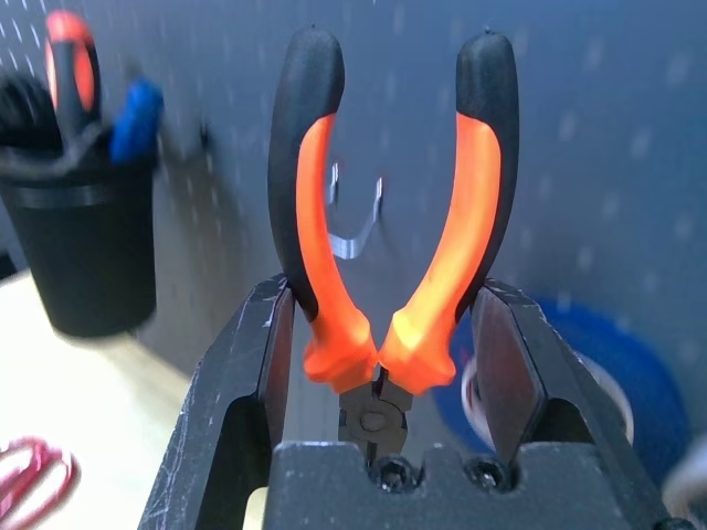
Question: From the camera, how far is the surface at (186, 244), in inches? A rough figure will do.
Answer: 14 in.

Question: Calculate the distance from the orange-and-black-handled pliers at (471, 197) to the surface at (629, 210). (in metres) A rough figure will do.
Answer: 0.09 m.

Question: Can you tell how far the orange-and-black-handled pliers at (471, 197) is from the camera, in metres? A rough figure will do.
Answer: 0.11 m.

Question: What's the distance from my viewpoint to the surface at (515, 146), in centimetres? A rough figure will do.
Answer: 11 cm.

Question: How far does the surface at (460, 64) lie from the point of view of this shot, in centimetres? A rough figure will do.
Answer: 10 cm.

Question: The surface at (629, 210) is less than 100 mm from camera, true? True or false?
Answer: False.

